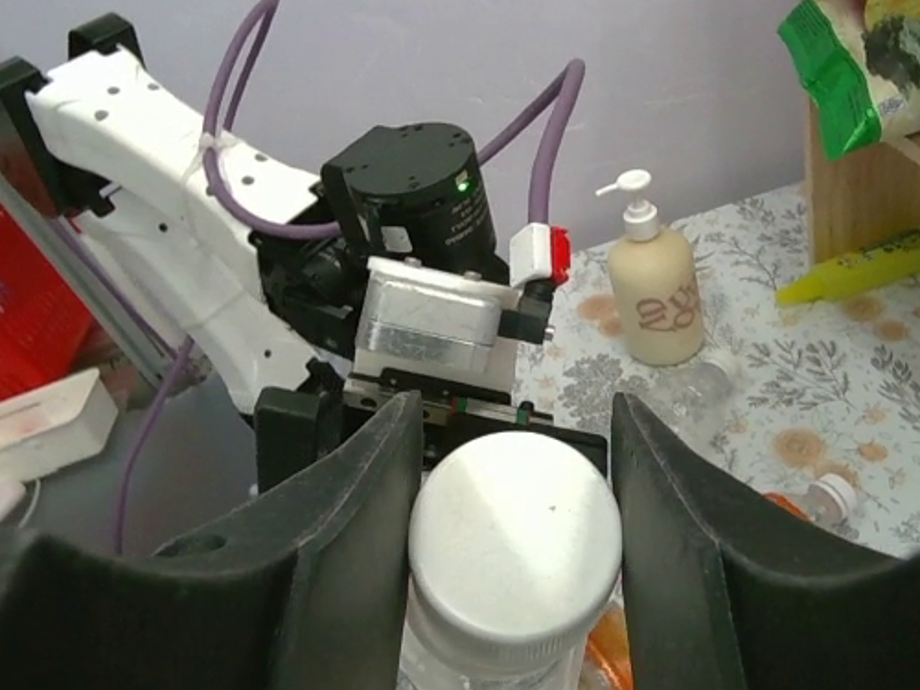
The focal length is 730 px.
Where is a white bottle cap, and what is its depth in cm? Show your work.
Position in the image: (516, 517)
Edge pixels: (512, 674), (518, 433)
Apparent size = √((518 − 512)² + (674 − 433)²) = 241 px
True size ≈ 4.0 cm
Distance = focal length × true size ÷ apparent size = 730 × 4.0 ÷ 241 = 12.1 cm
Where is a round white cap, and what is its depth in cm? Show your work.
Position in the image: (830, 483)
Edge pixels: (821, 476), (855, 509)
Apparent size = √((855 − 821)² + (509 − 476)²) = 47 px
True size ≈ 3.1 cm
Distance = focal length × true size ÷ apparent size = 730 × 3.1 ÷ 47 = 48.1 cm
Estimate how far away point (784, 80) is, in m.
0.840
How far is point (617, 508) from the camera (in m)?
0.119
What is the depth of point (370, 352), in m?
0.261
